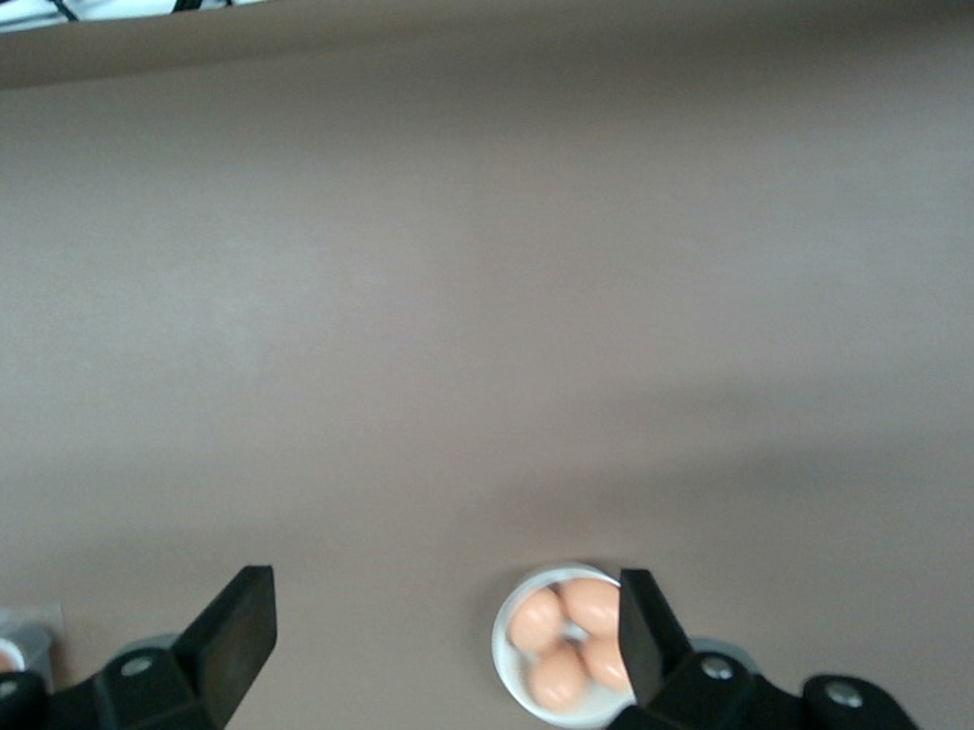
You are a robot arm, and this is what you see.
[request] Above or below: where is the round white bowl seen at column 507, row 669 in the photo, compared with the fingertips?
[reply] below
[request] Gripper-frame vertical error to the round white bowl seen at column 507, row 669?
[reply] 20.1 centimetres down
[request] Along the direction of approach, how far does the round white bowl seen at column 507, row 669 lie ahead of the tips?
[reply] 25.9 centimetres
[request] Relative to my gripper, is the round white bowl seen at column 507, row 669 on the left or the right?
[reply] right
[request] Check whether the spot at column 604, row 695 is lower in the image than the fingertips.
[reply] yes
